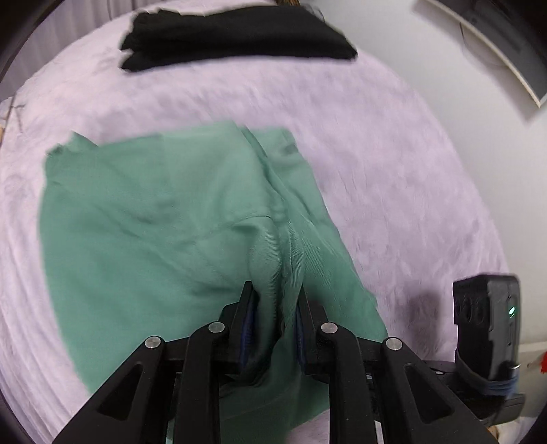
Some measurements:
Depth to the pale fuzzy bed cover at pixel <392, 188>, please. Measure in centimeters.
20 cm

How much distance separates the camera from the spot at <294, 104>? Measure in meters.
0.21 m

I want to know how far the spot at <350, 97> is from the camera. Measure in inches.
9 in

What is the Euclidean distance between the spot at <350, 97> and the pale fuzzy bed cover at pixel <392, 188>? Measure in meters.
0.14 m

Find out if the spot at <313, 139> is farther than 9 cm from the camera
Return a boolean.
True

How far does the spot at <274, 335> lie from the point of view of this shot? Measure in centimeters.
10 cm

